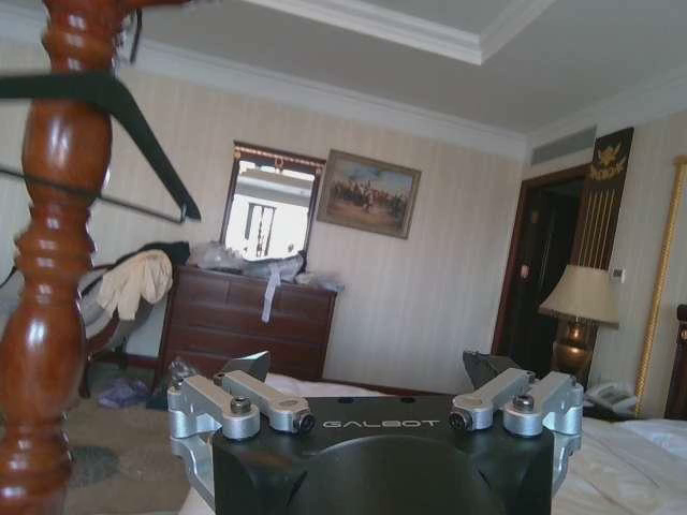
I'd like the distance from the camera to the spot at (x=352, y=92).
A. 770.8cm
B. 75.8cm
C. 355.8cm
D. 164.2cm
C

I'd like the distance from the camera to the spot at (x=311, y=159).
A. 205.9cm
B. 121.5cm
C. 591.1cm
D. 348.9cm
D

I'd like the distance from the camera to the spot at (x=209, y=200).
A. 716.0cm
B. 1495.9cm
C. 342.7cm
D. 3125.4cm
C

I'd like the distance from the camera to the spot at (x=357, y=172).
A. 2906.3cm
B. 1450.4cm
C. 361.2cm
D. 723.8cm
C

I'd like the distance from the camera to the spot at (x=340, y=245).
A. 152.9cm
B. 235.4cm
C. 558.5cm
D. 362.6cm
D

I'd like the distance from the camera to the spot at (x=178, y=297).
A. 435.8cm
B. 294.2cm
B

